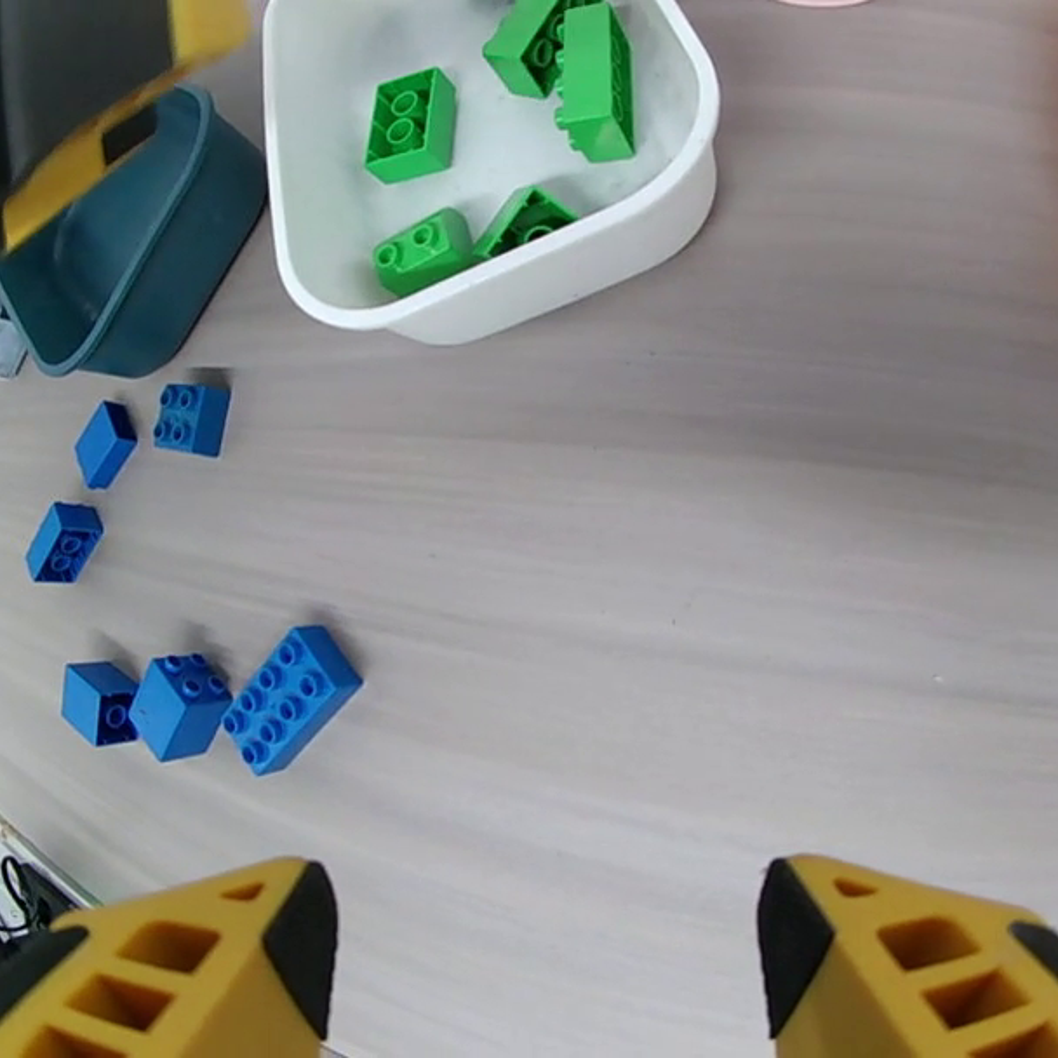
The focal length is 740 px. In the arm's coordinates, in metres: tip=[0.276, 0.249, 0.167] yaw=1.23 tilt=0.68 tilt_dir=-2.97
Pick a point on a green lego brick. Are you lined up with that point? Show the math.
Green lego brick: at (416, 108)
Spot straight below the gripper: (742, 725)
Offset right in the image ~ -0.114 m
Offset up in the image ~ 0.248 m
Image right, in the arm's axes = (cos(yaw), sin(yaw)) = (cos(1.23), sin(1.23)) = (0.334, 0.942)
Image up, in the arm's axes = (-sin(yaw), cos(yaw)) = (-0.942, 0.334)
Move = offset right * image right + offset up * image up = -0.114 * (0.334, 0.942) + 0.248 * (-0.942, 0.334) = (-0.272, -0.025) m
New position = tip + move = (0.276, 0.249) + (-0.272, -0.025) = (0.004, 0.224) m
Length of the move = sqrt((-0.272)**2 + (-0.025)**2) = 0.273 m
Lined up (within 0.02 m)? 0.273 >= 0.02, so no
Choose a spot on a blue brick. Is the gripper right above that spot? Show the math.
Blue brick: at (305, 681)
Spot straight below the gripper: (742, 725)
Offset right in the image ~ -0.162 m
Offset up in the image ~ 0.011 m
Image right, in the arm's axes = (cos(yaw), sin(yaw)) = (cos(1.23), sin(1.23)) = (0.334, 0.942)
Image up, in the arm's axes = (-sin(yaw), cos(yaw)) = (-0.942, 0.334)
Move = offset right * image right + offset up * image up = -0.162 * (0.334, 0.942) + 0.011 * (-0.942, 0.334) = (-0.064, -0.149) m
New position = tip + move = (0.276, 0.249) + (-0.064, -0.149) = (0.212, 0.100) m
Length of the move = sqrt((-0.064)**2 + (-0.149)**2) = 0.162 m
Lined up (within 0.02 m)? 0.162 >= 0.02, so no
